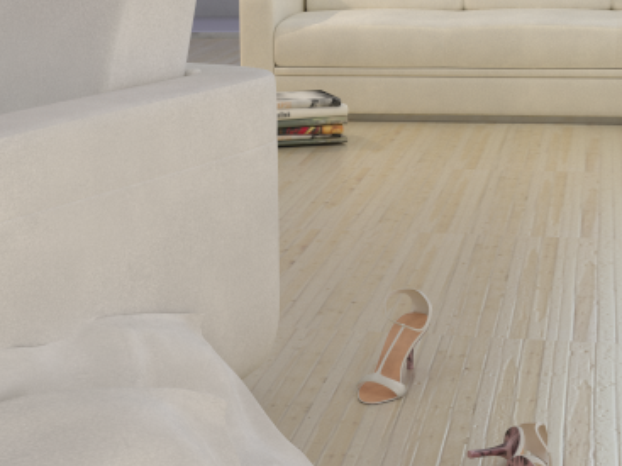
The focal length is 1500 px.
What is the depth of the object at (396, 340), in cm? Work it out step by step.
Edge pixels: (421, 291), (377, 404)
Physical size ≈ 21.7 cm
Size in the image = √((421 - 377)² + (404 - 291)²) = 121 px
Depth = focal length · physical size / size in the image = 1500 · 21.7 / 121 = 269.0 cm
